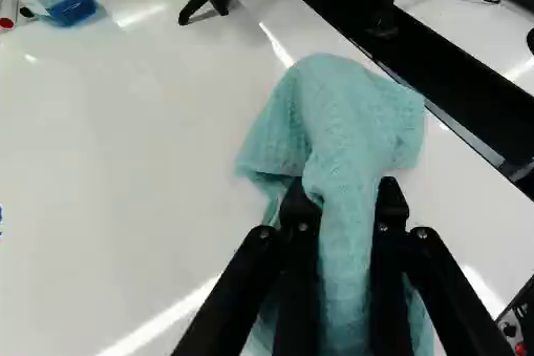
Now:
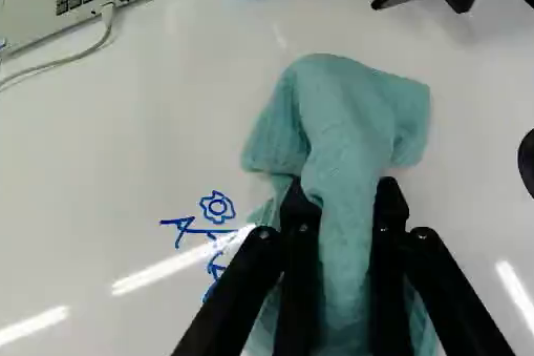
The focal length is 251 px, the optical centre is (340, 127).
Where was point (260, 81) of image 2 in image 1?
[56, 97]
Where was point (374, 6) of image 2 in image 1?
[181, 23]
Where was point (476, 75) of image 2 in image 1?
[256, 66]
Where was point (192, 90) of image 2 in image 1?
out of view
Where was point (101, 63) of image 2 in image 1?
out of view
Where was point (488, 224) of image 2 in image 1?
[235, 183]
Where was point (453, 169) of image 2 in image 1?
[216, 143]
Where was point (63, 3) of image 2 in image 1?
out of view
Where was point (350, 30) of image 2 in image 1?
[154, 44]
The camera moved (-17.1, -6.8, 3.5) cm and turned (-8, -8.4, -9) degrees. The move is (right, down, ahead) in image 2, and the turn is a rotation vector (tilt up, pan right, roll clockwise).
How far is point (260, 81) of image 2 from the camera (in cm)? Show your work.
Match in image 1: (56, 97)
Lens distortion: too large to triangulate
Estimated depth ≈ 25.5 cm
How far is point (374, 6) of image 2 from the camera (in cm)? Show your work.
Match in image 1: (181, 23)
Lens distortion: small
Without the rotation = (181, 23) rotated by (8, 8.4, 9) degrees = (239, -32)
Disparity in x = 239 − 374 = -135 px
Pixels from centre = 239 − 340 = -101 px
Depth = (focal length × move right − pixels from centre × move ahead) / disparity = (251 × (-17.1) − (-101) × 3.5) / (-135) = (-4292.1 − (-353.5)) / (-135) = -3938.6 / (-135) = 29.2 cm
